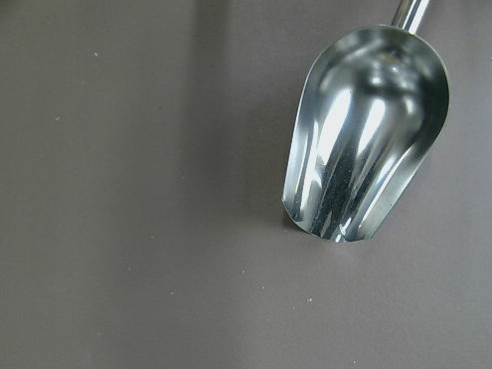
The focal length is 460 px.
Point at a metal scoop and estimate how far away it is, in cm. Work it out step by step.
Position in the image: (367, 172)
Endpoints: (303, 89), (444, 124)
Apparent size = √((444 - 303)² + (124 - 89)²) = 145 px
Actual size ≈ 9.7 cm
Depth = focal length · actual size / apparent size = 460 · 9.7 / 145 = 30.8 cm
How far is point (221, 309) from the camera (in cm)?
33.7
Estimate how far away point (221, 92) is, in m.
0.348
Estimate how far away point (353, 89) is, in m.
0.316
